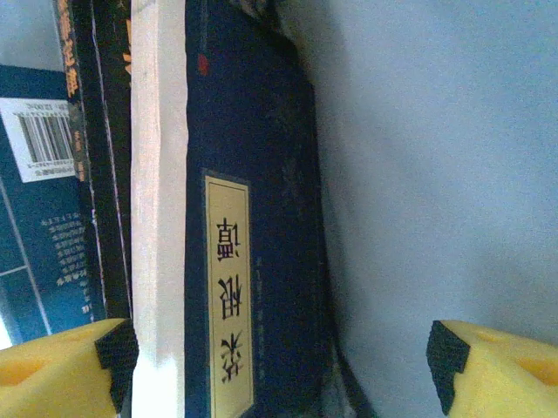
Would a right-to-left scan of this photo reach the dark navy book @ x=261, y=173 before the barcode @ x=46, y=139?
Yes.

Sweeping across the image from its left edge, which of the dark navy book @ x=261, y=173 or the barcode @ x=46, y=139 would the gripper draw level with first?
The barcode.

